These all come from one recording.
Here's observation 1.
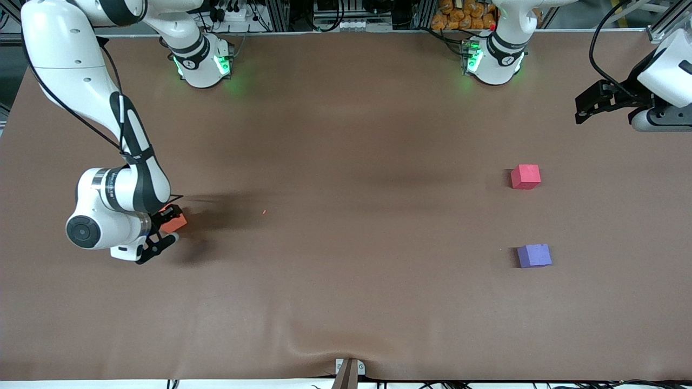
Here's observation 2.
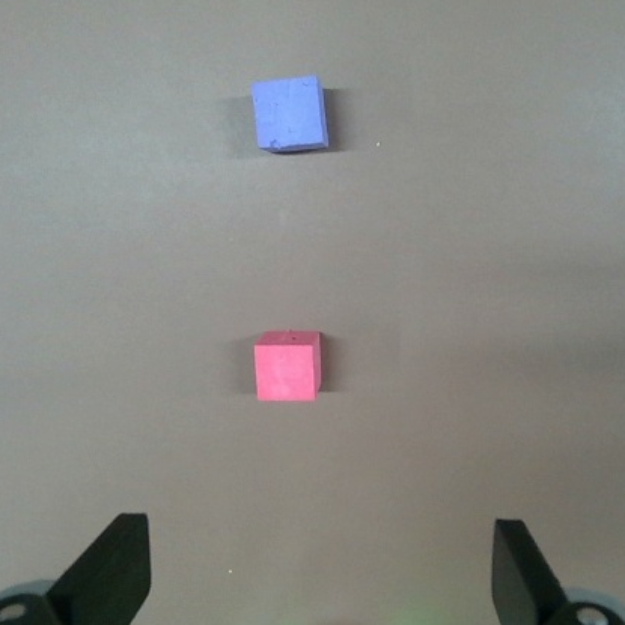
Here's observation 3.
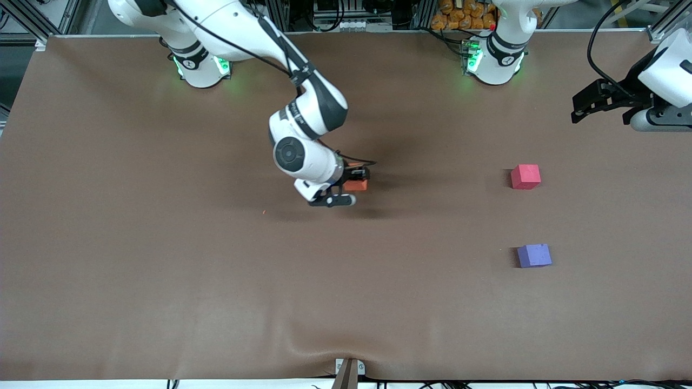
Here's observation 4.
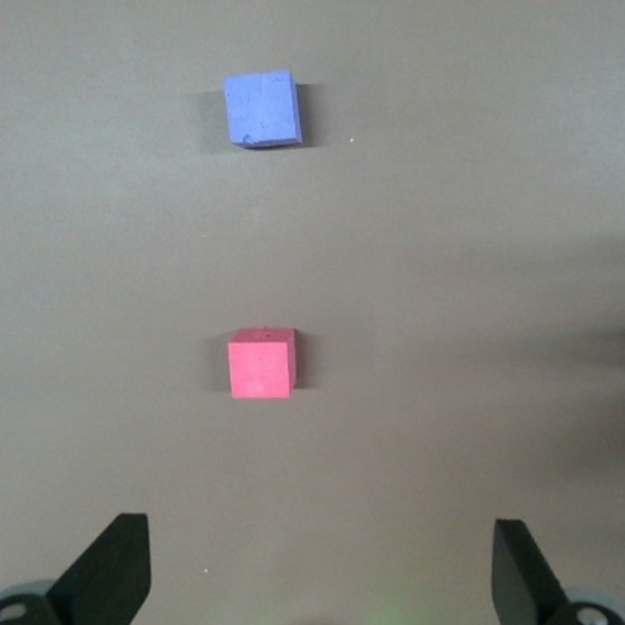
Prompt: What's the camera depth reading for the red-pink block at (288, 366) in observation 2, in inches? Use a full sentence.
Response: The scene depth at the red-pink block at (288, 366) in observation 2 is 23.3 inches.

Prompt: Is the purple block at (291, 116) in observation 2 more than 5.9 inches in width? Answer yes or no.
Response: No.

